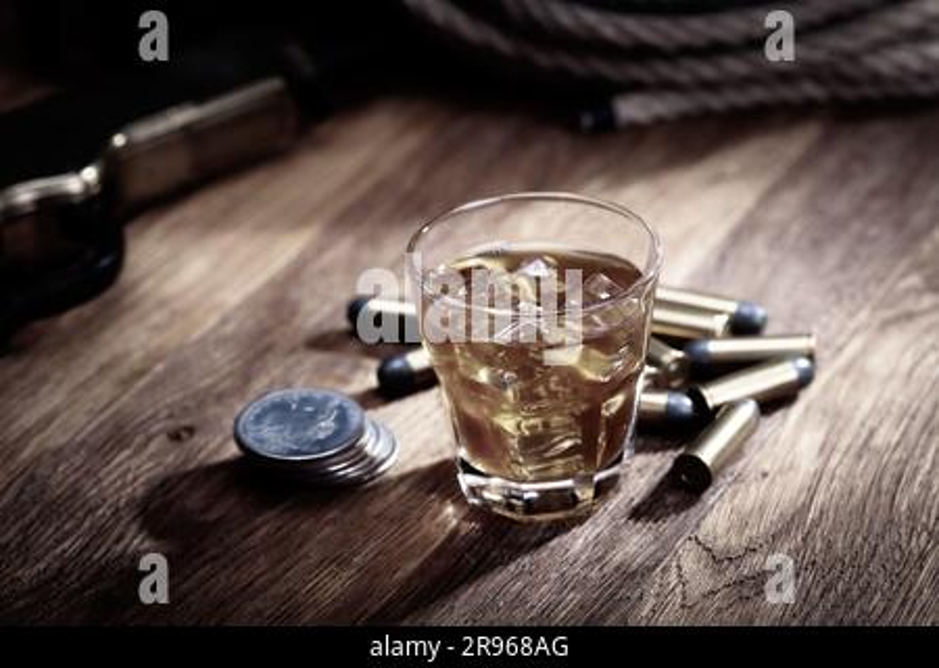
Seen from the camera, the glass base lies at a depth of 25 inches.
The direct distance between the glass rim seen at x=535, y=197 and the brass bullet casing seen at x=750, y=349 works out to 4 inches.
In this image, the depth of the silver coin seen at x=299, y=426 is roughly 27 inches.
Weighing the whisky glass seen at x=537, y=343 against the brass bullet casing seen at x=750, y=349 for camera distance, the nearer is the whisky glass.
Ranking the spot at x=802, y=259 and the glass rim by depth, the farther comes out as the spot at x=802, y=259.
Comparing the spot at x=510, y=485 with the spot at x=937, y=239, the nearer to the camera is the spot at x=510, y=485.
